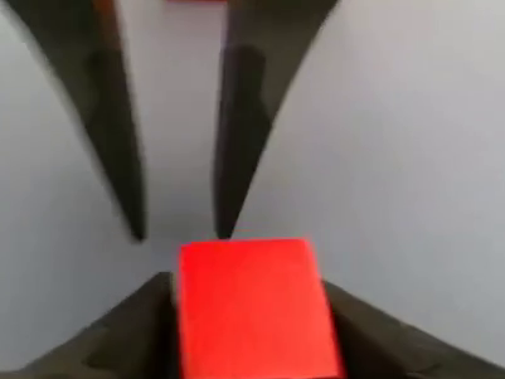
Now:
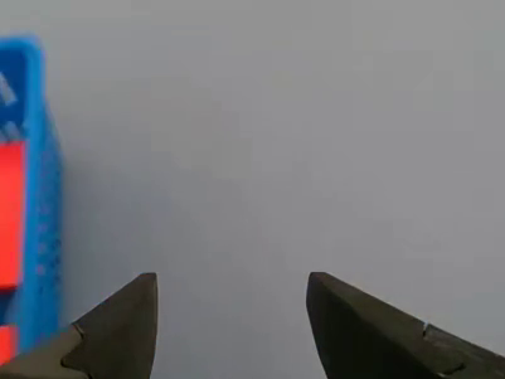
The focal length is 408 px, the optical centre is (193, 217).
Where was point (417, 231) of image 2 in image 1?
out of view
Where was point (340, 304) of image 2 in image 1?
on the gripper
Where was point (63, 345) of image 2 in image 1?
on the gripper
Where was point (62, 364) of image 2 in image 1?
on the gripper
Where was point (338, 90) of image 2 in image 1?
out of view
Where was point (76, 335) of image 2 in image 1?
on the gripper
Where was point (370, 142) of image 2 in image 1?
out of view
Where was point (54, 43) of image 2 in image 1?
out of view
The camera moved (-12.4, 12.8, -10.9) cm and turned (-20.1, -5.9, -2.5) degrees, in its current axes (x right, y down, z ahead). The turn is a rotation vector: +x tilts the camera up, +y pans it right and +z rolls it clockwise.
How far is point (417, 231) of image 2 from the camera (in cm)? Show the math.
Same point in image 1: out of view, so can't triangulate
Estimated depth ≈ 17.5 cm
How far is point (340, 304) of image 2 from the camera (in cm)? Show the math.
Same point in image 1: it moves with the camera, so can't triangulate
Estimated depth ≈ 8.5 cm
